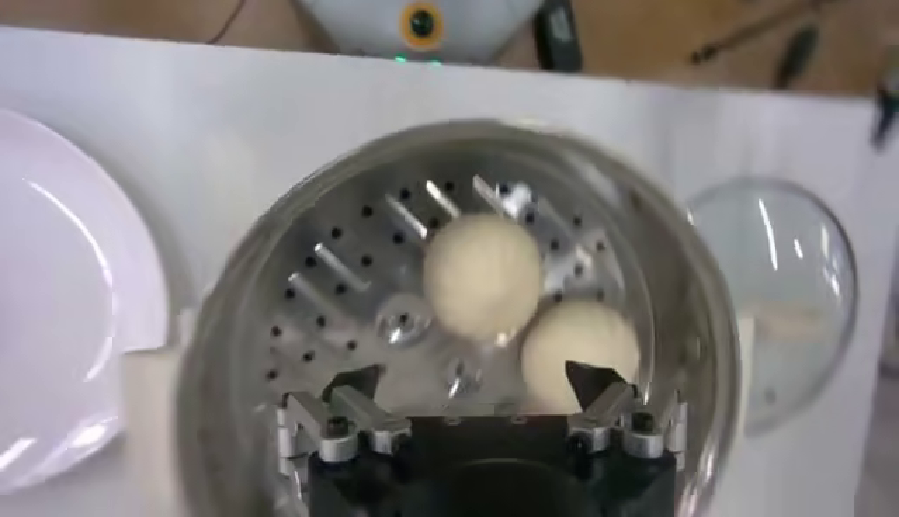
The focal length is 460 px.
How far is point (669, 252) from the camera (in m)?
0.275
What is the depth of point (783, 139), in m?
0.498
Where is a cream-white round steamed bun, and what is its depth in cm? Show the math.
Position in the image: (482, 257)
Opposite edges: (482, 214), (482, 339)
Apparent span = 339 - 214 = 125 px
True span ≈ 7.2 cm
Depth = focal length × true span / apparent span = 460 × 7.2 / 125 = 26.5 cm
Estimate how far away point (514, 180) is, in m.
0.293
